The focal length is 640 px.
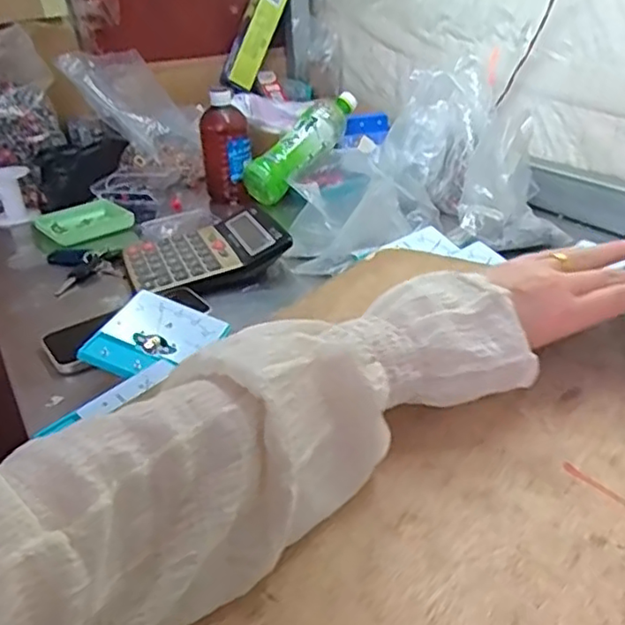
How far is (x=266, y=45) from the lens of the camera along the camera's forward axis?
1236 millimetres

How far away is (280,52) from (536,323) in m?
1.052

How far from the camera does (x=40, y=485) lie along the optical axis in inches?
9.36

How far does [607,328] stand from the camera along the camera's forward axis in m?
0.501

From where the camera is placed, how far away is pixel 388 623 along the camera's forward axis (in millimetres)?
290

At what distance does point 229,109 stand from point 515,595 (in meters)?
0.826

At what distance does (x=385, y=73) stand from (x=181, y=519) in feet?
3.511

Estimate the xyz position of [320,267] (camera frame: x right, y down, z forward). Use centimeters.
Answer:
(0.9, -5.2, 73.9)

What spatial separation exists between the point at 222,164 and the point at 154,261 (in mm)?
274

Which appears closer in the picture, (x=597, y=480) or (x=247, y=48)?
(x=597, y=480)

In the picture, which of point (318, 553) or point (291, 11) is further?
point (291, 11)

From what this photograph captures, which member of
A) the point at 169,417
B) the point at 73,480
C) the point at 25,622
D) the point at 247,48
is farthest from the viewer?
the point at 247,48

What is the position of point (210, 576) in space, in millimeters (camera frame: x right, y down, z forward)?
(-47, 123, 295)

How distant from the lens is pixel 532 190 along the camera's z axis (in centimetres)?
86.5

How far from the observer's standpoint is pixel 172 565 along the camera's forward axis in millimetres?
264

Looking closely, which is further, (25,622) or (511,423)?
(511,423)

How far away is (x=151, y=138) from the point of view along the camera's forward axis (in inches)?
42.42

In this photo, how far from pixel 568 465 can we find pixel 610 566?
71 mm

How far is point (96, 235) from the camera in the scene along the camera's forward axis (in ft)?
2.929

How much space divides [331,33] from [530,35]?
476 mm

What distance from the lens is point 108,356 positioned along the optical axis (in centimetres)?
55.2

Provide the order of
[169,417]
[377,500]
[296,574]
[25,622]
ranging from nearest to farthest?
1. [25,622]
2. [169,417]
3. [296,574]
4. [377,500]

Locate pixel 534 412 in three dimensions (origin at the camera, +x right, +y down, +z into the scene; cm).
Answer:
(14.6, 6.6, 41.7)
